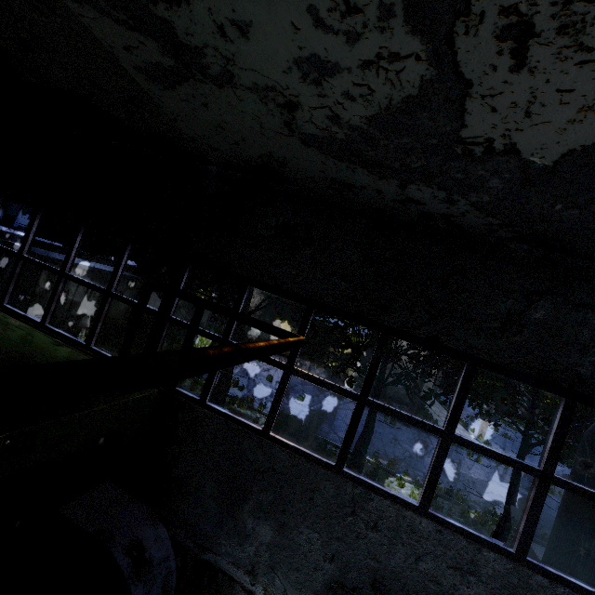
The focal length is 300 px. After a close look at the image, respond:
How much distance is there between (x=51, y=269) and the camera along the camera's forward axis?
21.2ft

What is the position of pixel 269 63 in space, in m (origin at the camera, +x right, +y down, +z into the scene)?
(-0.26, -2.14, 2.73)

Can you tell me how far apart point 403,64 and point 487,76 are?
598mm

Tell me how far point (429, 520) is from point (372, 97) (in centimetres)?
549

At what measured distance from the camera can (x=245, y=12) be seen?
2.30 metres

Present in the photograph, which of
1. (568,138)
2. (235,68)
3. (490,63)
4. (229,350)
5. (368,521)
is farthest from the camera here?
(368,521)

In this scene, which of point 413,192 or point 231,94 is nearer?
point 231,94

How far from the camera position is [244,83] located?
3.11 meters

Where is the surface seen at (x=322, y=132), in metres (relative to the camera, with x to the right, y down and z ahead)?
(0.29, -1.93, 3.47)

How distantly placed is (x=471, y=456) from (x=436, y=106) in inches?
818

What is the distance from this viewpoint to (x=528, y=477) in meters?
17.8

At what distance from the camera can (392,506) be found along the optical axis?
14.6 feet

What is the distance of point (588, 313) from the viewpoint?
4.18 metres

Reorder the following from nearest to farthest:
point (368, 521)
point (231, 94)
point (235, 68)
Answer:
point (235, 68)
point (231, 94)
point (368, 521)

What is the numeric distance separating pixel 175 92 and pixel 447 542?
7127mm

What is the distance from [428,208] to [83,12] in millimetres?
4546

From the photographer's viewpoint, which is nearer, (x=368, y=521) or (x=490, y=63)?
(x=490, y=63)

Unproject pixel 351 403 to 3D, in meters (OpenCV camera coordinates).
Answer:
(3.68, 7.20, 20.12)

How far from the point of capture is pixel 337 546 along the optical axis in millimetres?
4574

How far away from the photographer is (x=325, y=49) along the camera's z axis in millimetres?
2375

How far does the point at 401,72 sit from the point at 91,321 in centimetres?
1696

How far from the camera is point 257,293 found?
29.5 meters

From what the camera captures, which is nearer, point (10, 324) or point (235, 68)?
point (235, 68)
